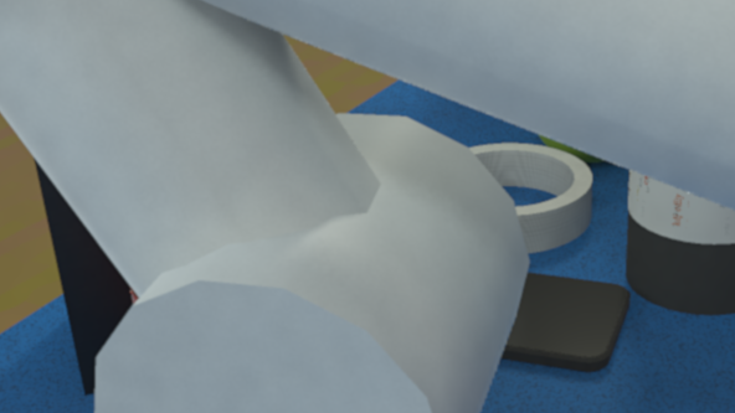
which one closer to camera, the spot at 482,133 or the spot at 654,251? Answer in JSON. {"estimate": "spot at 654,251"}
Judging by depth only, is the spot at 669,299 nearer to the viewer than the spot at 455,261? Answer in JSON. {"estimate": false}
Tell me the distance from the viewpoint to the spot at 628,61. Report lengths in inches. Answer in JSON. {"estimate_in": 9.3}
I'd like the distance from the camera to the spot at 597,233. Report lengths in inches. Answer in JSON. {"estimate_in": 26.1}
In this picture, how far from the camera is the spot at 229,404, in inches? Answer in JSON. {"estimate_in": 10.9}
